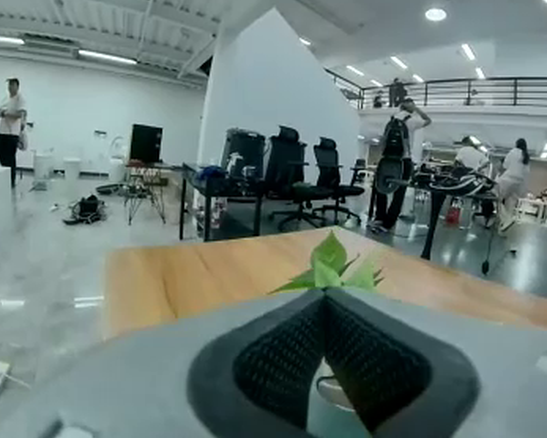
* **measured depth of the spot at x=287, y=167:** 2.4 m.
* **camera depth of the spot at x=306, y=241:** 1.0 m.
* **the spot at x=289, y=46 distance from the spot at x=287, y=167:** 3.2 m.
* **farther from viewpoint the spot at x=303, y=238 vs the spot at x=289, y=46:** The spot at x=289, y=46.
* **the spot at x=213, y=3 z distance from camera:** 2.3 m.
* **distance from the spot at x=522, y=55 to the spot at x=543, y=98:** 1.5 m.
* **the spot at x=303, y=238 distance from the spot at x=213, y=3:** 3.2 m.
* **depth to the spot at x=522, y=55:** 3.1 m.
